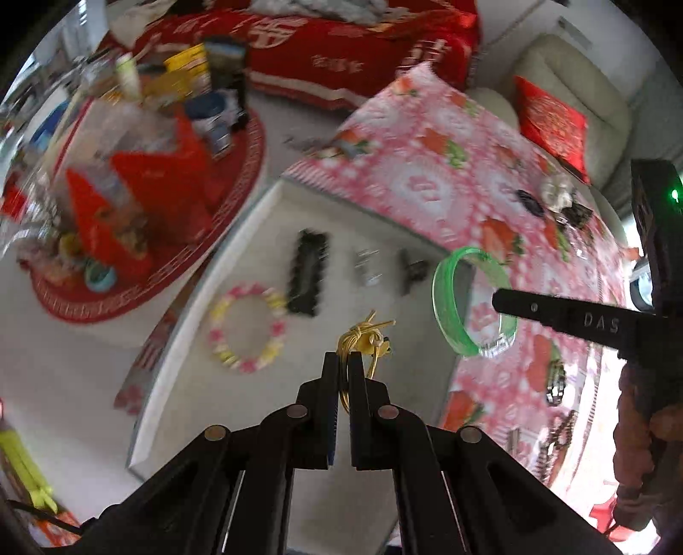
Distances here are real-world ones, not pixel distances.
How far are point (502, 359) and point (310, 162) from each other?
12.32 inches

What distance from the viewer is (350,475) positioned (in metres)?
0.18

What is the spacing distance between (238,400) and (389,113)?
17.37 inches

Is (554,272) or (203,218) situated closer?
(554,272)

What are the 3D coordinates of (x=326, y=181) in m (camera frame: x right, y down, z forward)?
(-0.020, -0.124, 0.277)

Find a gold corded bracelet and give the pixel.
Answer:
[363, 342]

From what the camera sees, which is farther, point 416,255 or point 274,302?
point 416,255

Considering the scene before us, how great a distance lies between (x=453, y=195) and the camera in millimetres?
309

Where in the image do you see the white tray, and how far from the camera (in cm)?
(179, 410), 16.7 cm

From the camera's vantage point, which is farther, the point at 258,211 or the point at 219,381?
the point at 258,211

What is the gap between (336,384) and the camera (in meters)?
0.09

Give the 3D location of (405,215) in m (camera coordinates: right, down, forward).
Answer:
(0.068, -0.085, 0.279)

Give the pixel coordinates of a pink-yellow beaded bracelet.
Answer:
(248,333)

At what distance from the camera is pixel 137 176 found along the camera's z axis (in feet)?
0.86

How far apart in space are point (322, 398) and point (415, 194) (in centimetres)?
27.6

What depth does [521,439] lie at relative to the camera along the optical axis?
21.9 cm

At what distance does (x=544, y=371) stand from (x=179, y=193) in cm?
54.7

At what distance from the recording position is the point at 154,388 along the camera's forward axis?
0.475 ft

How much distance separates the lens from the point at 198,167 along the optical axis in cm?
27.3

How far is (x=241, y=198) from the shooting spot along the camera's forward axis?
0.47m
